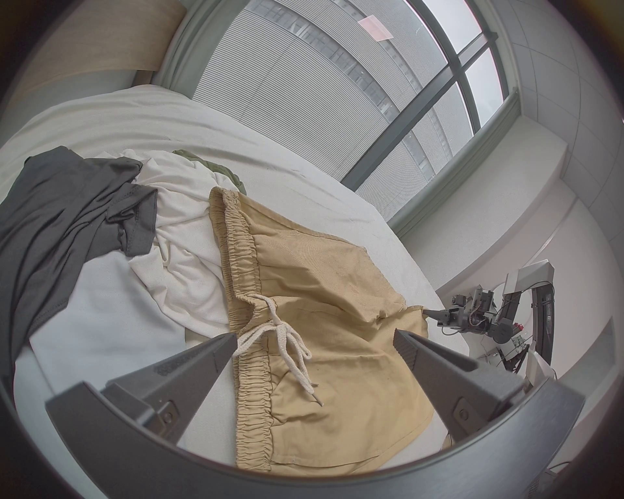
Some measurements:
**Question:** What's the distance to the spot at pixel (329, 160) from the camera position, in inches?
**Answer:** 48.9 in.

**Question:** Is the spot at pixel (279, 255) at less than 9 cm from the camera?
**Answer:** No.

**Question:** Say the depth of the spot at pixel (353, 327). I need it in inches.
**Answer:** 9.3 in.

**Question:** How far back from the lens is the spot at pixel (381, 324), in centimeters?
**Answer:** 30.0 cm.

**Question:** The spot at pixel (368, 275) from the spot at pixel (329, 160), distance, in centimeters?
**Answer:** 112.4 cm.

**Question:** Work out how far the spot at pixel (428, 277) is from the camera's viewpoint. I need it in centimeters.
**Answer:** 164.7 cm.

